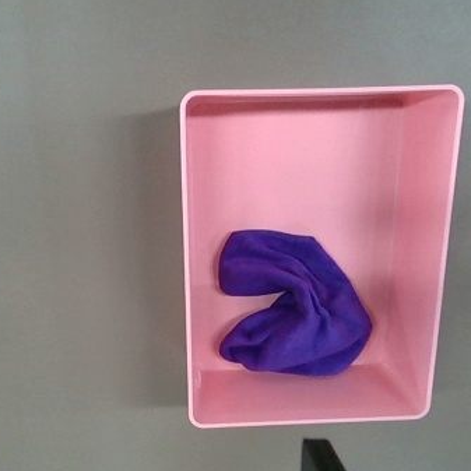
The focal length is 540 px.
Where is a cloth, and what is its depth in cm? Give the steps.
Position in the image: (292, 323)
Edges: (289, 372), (300, 236)
Size in the image = √((300 − 289)² + (372 − 236)²) = 136 px
Real size ≈ 14.6 cm
Distance = focal length × real size ÷ size in the image = 540 × 14.6 ÷ 136 = 58.0 cm
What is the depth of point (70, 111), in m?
0.54
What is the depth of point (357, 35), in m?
0.53
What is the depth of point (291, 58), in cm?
53.4
